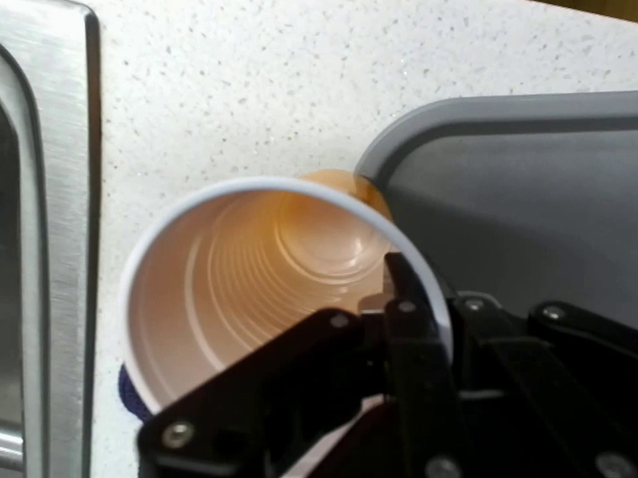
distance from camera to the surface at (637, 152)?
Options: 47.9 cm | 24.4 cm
24.4 cm
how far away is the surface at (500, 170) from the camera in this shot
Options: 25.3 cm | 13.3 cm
25.3 cm
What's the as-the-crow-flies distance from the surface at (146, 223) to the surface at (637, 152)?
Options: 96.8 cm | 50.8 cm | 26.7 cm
26.7 cm
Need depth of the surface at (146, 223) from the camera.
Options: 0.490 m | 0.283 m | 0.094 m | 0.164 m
0.283 m
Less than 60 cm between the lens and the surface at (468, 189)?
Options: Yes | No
Yes
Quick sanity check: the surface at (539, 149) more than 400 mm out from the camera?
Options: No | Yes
No
